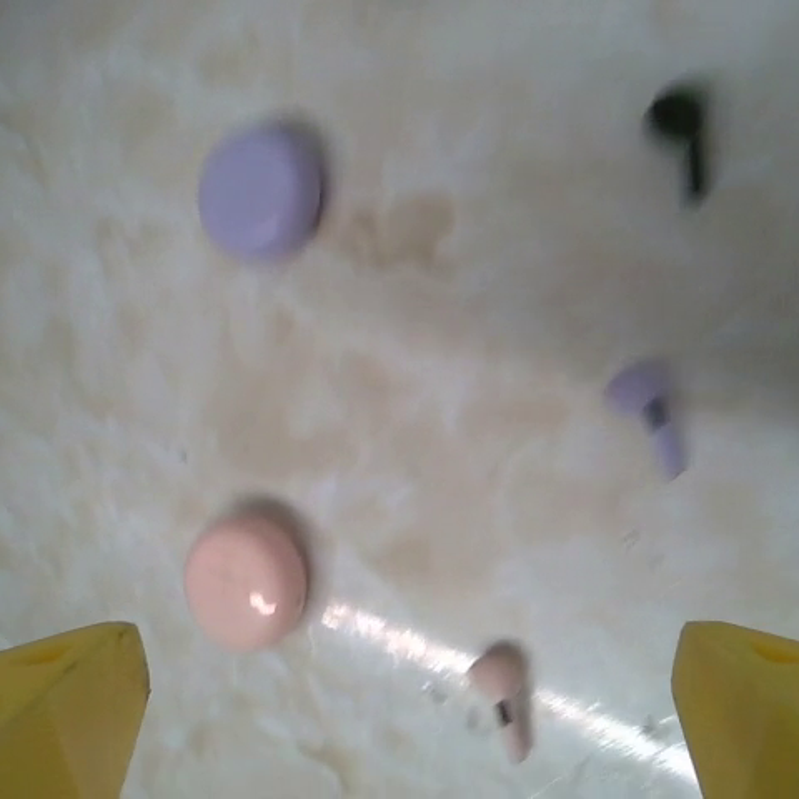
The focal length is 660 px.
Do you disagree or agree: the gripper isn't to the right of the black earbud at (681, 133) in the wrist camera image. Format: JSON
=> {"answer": "agree"}
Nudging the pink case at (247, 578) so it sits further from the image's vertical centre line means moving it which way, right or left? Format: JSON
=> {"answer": "left"}
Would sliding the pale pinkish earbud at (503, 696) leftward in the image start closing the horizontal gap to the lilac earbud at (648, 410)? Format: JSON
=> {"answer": "no"}
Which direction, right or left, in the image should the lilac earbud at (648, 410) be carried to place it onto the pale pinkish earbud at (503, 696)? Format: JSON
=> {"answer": "left"}
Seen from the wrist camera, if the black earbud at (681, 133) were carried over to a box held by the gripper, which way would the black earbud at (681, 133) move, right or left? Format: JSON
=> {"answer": "left"}
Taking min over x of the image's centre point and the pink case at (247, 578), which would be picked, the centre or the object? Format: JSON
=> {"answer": "the object"}
